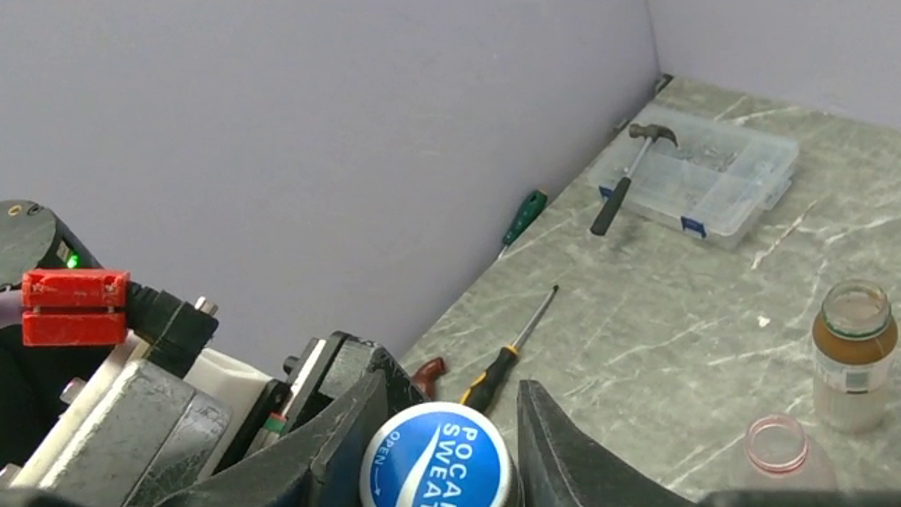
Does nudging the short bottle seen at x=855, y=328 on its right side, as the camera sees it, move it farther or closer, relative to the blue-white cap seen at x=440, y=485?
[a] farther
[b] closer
b
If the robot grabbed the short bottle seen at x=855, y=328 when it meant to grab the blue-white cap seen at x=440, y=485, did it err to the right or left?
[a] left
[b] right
b
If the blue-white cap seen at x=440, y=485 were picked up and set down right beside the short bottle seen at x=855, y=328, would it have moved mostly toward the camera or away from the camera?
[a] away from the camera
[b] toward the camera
a
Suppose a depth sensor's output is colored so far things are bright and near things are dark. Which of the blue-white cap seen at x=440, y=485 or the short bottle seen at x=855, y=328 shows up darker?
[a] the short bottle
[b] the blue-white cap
b
